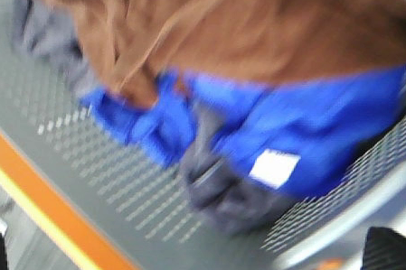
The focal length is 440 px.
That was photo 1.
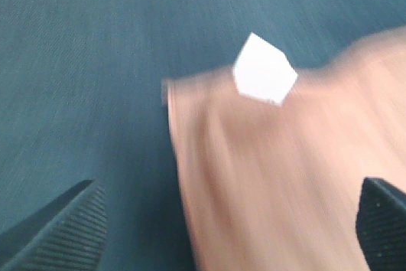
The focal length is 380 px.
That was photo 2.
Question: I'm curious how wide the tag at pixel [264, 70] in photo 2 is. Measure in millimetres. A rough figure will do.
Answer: 44 mm

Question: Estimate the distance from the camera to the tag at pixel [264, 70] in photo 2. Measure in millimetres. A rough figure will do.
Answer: 268 mm

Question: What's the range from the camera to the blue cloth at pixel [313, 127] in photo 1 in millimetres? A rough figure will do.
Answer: 325 mm

